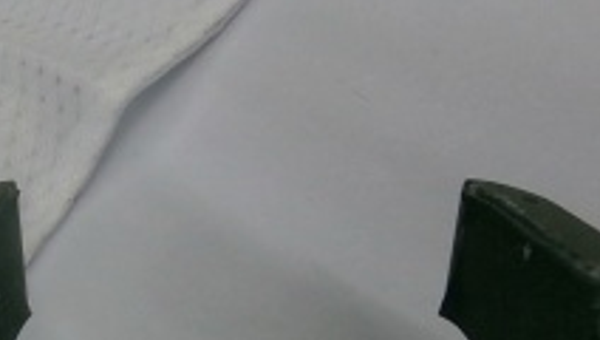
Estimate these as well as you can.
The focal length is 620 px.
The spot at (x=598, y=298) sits 7.4 centimeters from the camera.
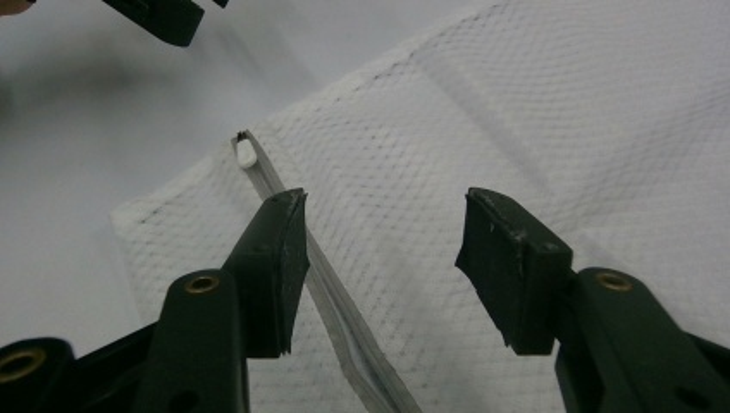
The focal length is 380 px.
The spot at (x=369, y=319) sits 16.1 centimeters from the camera.
